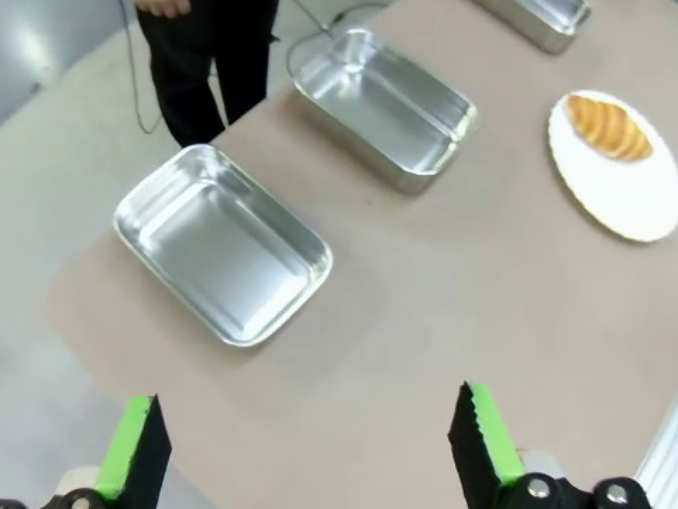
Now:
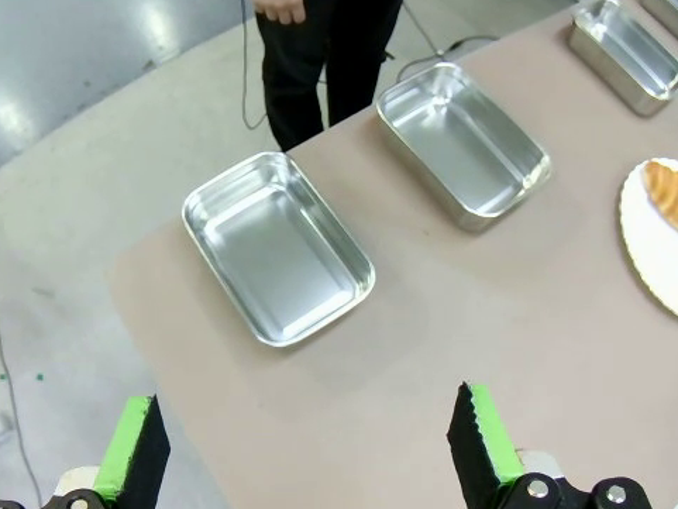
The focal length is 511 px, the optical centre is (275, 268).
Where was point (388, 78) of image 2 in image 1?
[278, 60]
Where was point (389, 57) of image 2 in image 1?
[275, 39]
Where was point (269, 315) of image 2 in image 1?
[227, 315]
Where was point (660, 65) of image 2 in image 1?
[561, 2]
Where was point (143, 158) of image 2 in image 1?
[45, 184]
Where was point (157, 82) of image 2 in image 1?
[46, 103]
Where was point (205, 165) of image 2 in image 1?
[109, 179]
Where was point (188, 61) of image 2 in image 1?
[73, 77]
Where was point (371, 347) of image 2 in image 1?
[337, 327]
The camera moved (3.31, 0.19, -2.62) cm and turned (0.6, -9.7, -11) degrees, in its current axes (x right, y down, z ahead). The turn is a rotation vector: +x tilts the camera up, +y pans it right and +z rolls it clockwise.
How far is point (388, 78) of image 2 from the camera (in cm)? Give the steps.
Match in image 1: (278, 60)
Lens distortion: too large to triangulate
Depth by eye ≈ 170.1 cm
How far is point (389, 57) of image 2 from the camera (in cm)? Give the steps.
Match in image 1: (275, 39)
Lens distortion: too large to triangulate
Depth by eye ≈ 173.6 cm
